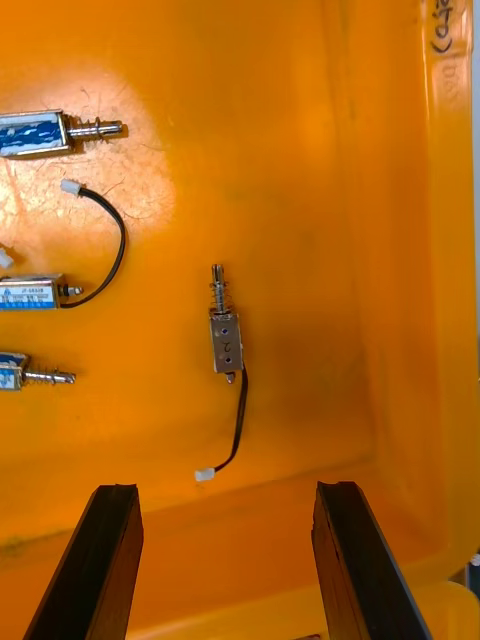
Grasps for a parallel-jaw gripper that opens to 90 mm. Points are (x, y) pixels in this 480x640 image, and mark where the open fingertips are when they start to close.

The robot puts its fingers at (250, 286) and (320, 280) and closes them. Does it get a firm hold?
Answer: No

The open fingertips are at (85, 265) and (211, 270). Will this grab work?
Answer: No

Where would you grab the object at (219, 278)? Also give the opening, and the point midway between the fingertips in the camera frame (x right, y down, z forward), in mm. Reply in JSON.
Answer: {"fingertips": [[188, 317], [258, 313]], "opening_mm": 35, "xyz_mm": [-3, 3, 198]}

